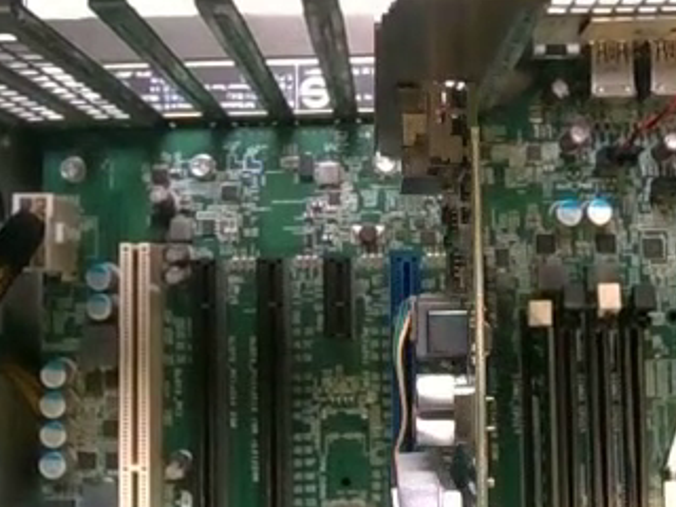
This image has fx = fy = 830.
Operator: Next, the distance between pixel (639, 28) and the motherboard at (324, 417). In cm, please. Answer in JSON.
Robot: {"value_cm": 15.0}
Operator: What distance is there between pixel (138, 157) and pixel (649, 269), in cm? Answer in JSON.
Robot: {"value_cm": 16.6}
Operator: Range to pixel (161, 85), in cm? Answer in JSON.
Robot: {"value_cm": 22.4}
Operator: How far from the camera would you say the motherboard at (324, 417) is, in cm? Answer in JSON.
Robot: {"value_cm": 26.1}
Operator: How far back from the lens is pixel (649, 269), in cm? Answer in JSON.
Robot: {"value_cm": 25.7}
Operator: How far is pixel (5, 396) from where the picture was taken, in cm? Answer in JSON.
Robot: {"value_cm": 25.9}
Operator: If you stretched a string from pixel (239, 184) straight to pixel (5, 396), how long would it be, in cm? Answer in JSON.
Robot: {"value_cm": 9.7}
